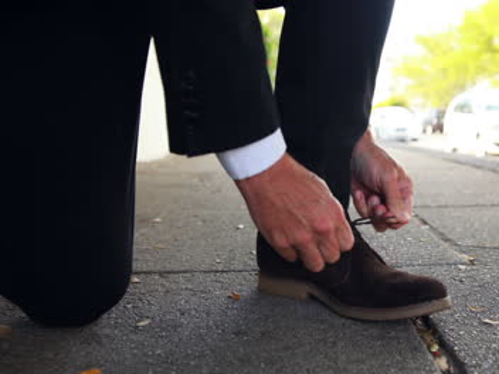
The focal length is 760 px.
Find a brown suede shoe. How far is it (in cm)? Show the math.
Pixel: (353, 285)
Opposite edges: (258, 267), (450, 301)
Apparent span = sqrt((450 - 258)**2 + (301 - 267)**2) = 195 px
Real span ~ 29.1 cm
Distance from the camera = focal length * real span / apparent span = 760 * 29.1 / 195 = 113.4 cm
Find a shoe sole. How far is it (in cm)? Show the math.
Pixel: (342, 308)
Opposite edges: (258, 285), (451, 306)
Apparent span = sqrt((451 - 258)**2 + (306 - 285)**2) = 194 px
Real span ~ 30.6 cm
Distance from the camera = focal length * real span / apparent span = 760 * 30.6 / 194 = 119.9 cm
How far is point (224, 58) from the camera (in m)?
0.822
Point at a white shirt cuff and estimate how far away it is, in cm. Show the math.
Pixel: (253, 156)
Opposite edges: (224, 167), (284, 143)
Apparent span = sqrt((284 - 224)**2 + (167 - 143)**2) = 65 px
Real span ~ 7.2 cm
Distance from the camera = focal length * real span / apparent span = 760 * 7.2 / 65 = 84.2 cm
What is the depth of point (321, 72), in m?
1.123
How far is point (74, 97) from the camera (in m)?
1.001
